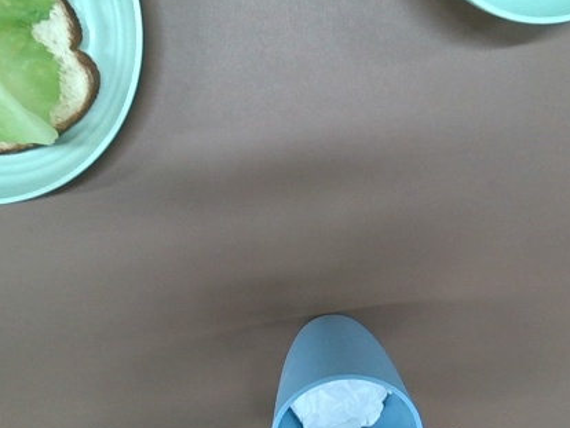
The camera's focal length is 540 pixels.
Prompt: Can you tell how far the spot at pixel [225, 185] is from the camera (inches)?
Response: Roughly 13.4 inches

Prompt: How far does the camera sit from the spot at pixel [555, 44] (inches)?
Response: Roughly 12.6 inches

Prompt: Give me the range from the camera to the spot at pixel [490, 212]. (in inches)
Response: Roughly 13.5 inches

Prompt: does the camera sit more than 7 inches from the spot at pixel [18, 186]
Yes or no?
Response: Yes

